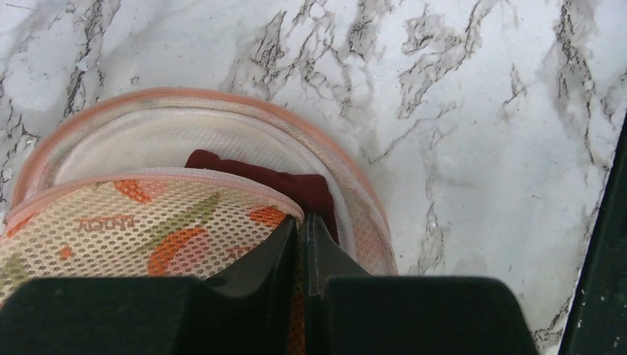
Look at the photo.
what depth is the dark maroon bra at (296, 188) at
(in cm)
16
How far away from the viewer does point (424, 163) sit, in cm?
18
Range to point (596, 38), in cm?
19
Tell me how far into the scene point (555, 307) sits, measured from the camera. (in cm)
16
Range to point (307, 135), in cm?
17
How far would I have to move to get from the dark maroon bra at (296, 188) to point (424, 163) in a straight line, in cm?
7
